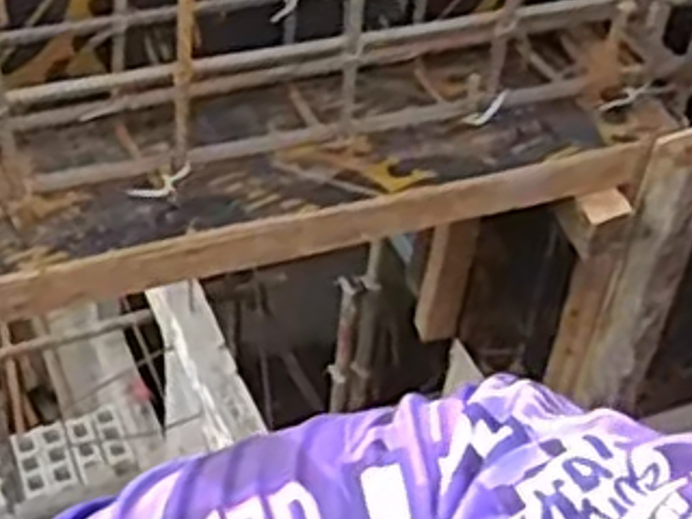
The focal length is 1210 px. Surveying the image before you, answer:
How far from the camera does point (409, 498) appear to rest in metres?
0.31

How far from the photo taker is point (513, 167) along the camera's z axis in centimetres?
119.9

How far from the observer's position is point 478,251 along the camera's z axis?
1739 millimetres

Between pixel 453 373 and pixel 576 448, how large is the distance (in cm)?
160.6

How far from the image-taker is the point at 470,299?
1.82 metres

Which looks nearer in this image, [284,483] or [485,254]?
[284,483]

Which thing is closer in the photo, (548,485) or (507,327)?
(548,485)

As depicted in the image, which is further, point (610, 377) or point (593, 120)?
point (610, 377)

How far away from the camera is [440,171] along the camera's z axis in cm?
117.7

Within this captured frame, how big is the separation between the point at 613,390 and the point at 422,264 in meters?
0.46

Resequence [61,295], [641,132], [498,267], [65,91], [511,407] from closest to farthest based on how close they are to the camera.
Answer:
[511,407], [61,295], [65,91], [641,132], [498,267]

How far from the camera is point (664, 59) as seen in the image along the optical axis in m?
1.30

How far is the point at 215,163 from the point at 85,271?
18.1cm

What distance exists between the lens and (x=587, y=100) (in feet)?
4.16

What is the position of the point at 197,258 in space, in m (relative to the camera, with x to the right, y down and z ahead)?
(-0.134, -0.001, 1.080)

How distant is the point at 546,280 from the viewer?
5.364 ft

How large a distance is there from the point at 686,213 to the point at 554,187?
145mm

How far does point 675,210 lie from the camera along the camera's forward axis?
1270mm

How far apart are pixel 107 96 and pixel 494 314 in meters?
0.80

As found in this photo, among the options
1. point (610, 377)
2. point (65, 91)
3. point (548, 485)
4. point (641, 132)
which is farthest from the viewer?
point (610, 377)

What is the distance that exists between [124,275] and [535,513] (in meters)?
0.80

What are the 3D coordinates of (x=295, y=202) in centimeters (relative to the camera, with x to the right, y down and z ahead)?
(-4.8, -5.3, 112.5)

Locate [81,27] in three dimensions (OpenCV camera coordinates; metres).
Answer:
(-0.248, -0.218, 1.125)
